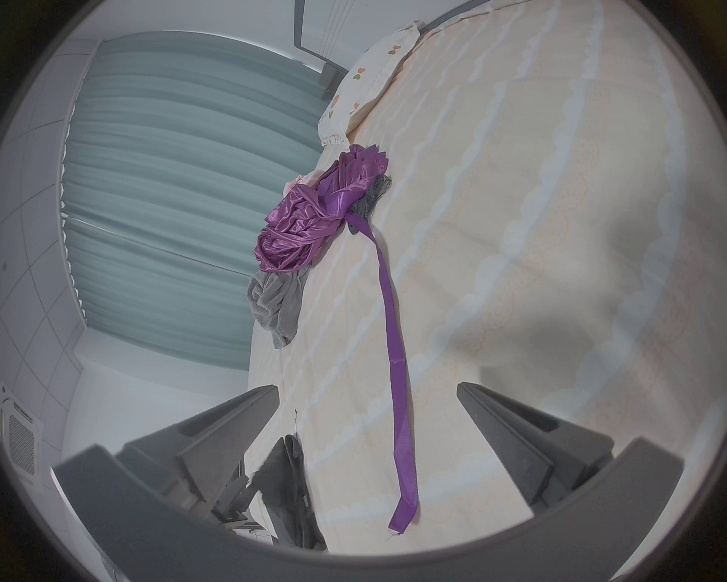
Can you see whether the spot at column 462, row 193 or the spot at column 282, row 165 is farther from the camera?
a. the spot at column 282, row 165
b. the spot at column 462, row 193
a. the spot at column 282, row 165
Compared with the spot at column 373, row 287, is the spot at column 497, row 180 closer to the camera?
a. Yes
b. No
a. Yes
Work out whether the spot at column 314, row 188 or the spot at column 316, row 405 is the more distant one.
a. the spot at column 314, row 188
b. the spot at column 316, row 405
a. the spot at column 314, row 188
